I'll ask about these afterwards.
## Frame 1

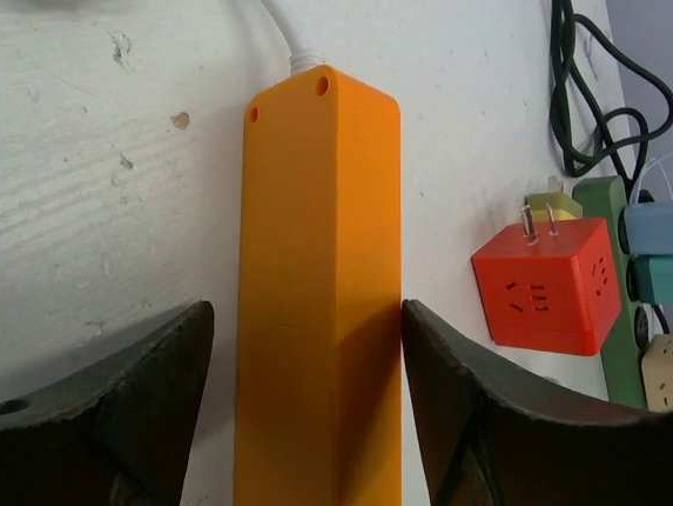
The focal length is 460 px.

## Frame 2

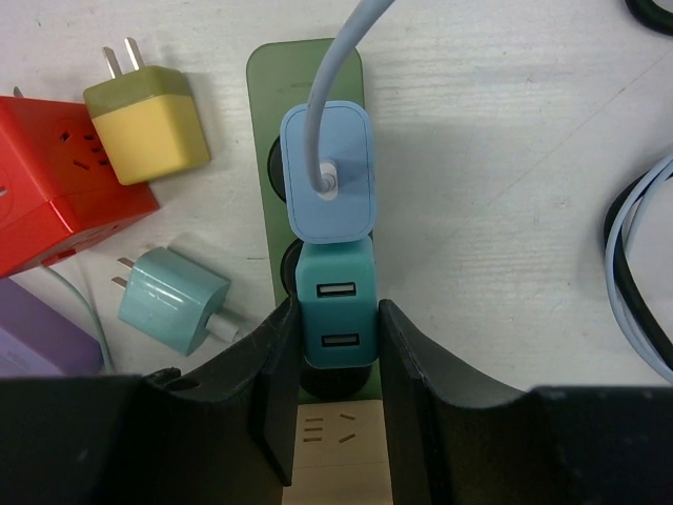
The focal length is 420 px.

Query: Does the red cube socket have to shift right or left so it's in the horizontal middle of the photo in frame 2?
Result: right
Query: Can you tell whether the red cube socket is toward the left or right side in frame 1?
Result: right
